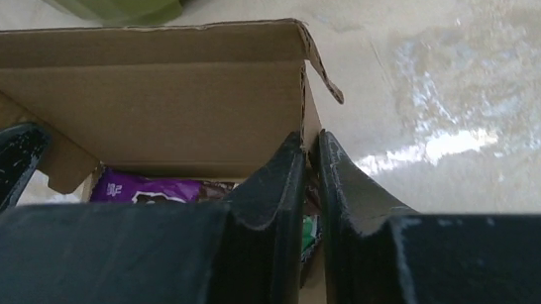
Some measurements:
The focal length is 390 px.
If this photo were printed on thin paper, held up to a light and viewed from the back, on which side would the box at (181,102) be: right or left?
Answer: Right.
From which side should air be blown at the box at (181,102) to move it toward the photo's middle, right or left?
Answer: Left.
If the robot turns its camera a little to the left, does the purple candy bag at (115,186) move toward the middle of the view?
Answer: Yes.
